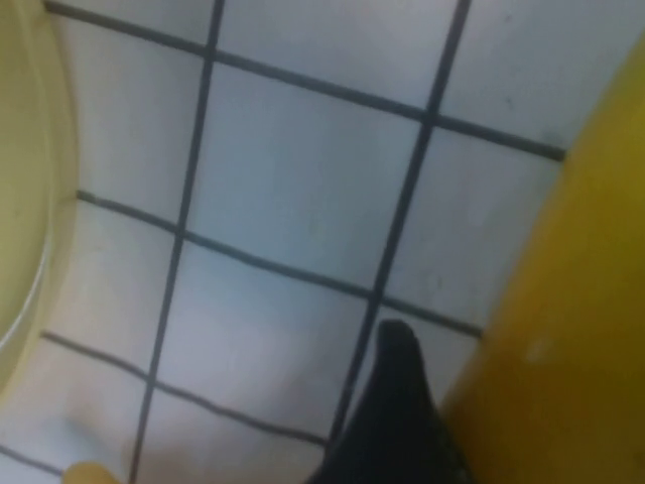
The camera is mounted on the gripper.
lens-to-surface at (522, 53) distance = 0.146 metres.
lens-to-surface at (59, 241) distance = 0.187 metres.
lens-to-surface at (563, 95) distance = 0.146 metres.
lens-to-surface at (66, 425) distance = 0.204 metres.
lens-to-surface at (22, 136) distance = 0.180 metres.
lens-to-surface at (199, 25) distance = 0.165 metres.
